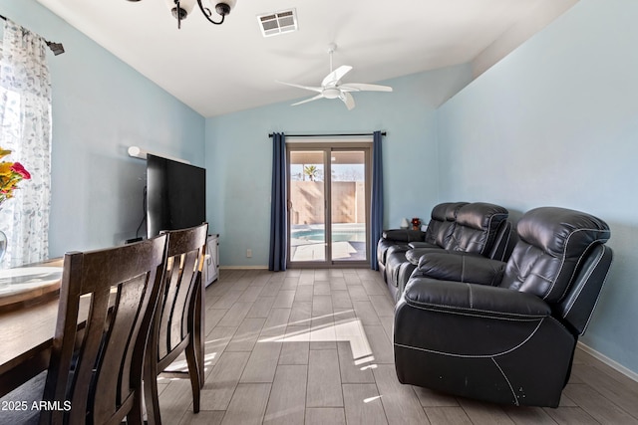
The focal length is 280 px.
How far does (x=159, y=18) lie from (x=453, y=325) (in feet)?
10.0

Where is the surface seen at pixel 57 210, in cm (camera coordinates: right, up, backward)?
(-195, 1, -206)

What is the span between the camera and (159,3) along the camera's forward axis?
6.85 ft

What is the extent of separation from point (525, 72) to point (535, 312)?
241cm

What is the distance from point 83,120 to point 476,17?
403 centimetres

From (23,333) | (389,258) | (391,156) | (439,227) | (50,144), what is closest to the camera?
(23,333)

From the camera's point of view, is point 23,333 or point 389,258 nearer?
point 23,333

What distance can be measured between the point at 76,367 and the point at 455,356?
158cm

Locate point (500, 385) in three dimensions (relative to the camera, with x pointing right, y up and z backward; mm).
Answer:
(938, -895, -1427)

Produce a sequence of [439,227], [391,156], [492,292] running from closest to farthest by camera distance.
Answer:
[492,292] < [439,227] < [391,156]

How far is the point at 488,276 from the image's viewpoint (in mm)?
1989

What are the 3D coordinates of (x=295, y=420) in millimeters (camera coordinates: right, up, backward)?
(-122, -1088, -1444)

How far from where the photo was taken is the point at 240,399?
5.28ft

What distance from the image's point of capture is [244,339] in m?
2.30

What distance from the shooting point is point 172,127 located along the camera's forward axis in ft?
12.0

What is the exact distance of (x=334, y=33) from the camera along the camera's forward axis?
2.92 m

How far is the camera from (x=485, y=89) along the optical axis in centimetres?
324

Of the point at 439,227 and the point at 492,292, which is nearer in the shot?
the point at 492,292

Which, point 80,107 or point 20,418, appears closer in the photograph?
point 20,418

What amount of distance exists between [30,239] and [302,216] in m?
3.39

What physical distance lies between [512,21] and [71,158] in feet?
15.8

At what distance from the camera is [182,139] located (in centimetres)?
393

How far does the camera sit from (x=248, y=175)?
15.3ft
